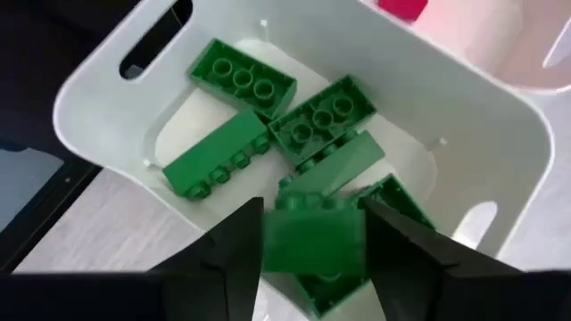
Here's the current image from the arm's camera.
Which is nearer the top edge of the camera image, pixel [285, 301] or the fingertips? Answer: The fingertips.
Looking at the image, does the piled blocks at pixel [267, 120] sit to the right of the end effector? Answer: No.
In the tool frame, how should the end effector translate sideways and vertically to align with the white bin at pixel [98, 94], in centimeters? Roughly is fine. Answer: 10 cm left / 4 cm up.
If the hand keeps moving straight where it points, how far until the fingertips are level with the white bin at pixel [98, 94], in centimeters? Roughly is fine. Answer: Roughly 5 cm.
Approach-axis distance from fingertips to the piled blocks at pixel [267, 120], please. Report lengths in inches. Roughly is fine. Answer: Roughly 3 in.
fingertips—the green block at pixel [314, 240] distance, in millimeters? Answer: Roughly 19 mm.
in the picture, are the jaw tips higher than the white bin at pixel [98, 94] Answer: No.
